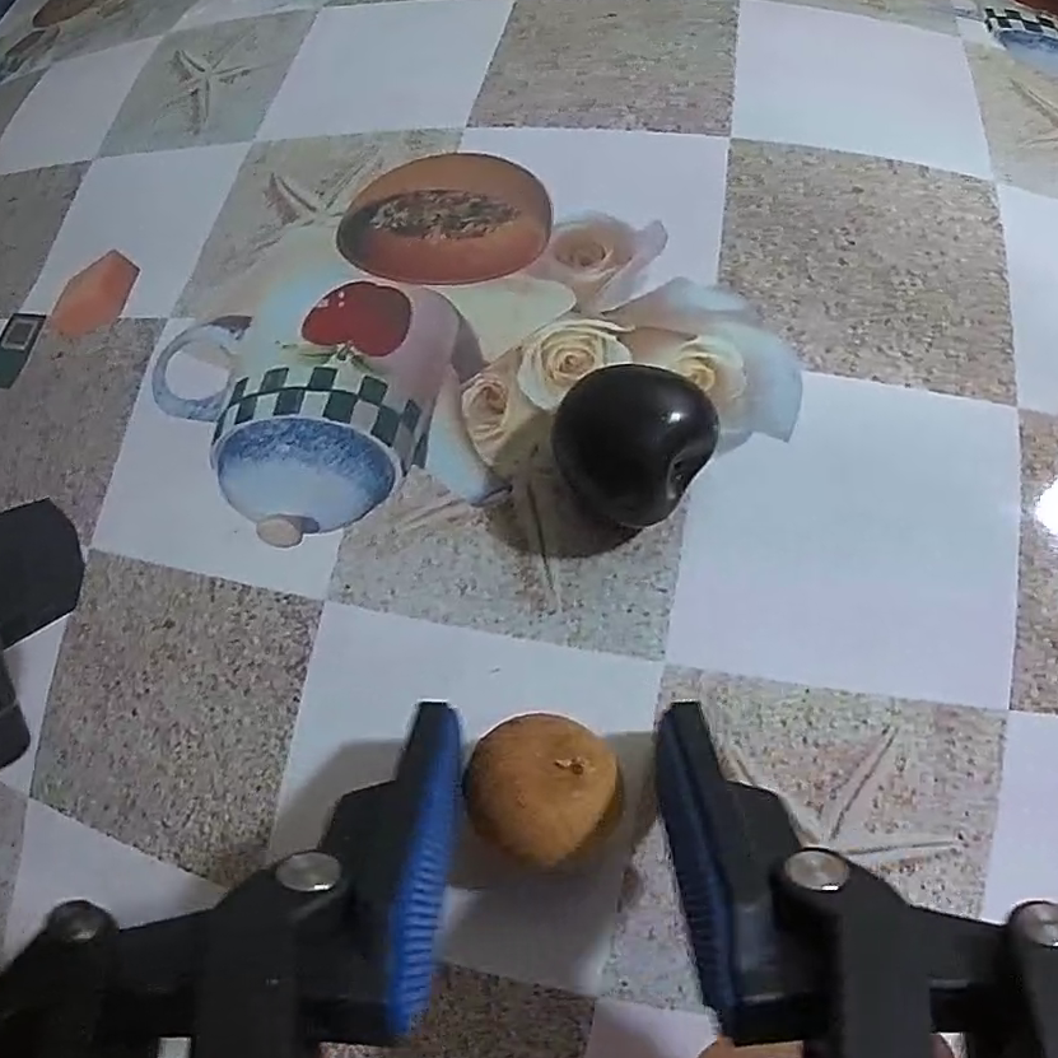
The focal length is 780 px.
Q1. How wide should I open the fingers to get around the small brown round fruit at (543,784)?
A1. My estimate is 2.4 cm.

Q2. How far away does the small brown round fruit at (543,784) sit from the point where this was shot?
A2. It's about 11.1 cm away.

